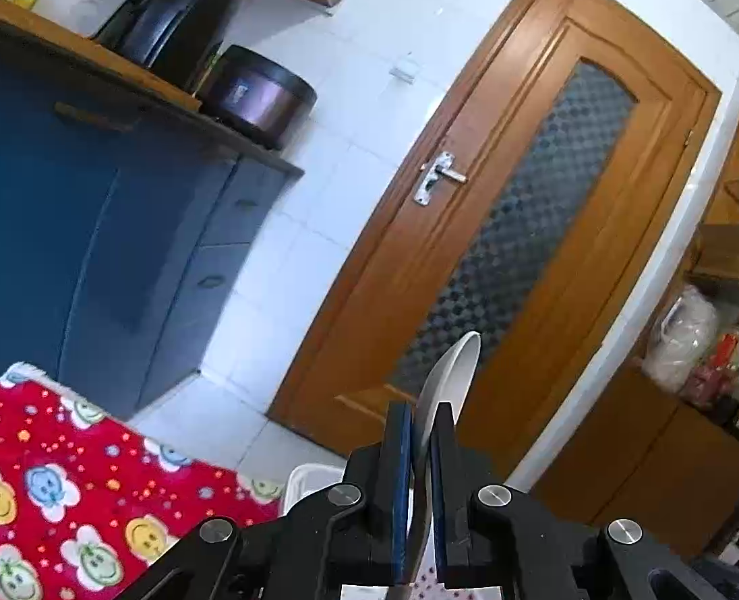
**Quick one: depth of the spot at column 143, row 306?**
31.3 in

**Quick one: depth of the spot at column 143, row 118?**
19.1 in

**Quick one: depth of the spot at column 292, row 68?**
47.2 in

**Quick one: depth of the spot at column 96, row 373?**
27.9 in

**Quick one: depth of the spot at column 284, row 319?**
52.9 in

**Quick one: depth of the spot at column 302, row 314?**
52.6 in

